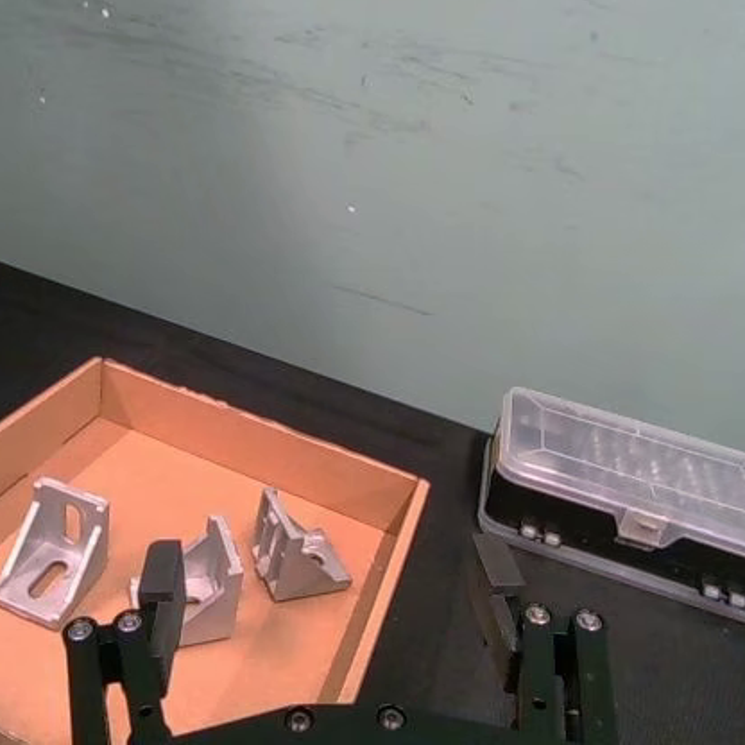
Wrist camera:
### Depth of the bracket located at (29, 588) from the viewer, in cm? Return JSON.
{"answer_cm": 30.2}

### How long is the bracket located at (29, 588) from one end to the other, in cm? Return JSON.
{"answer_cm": 5.5}

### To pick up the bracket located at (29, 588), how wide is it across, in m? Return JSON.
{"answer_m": 0.039}

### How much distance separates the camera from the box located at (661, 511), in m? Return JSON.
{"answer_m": 0.357}

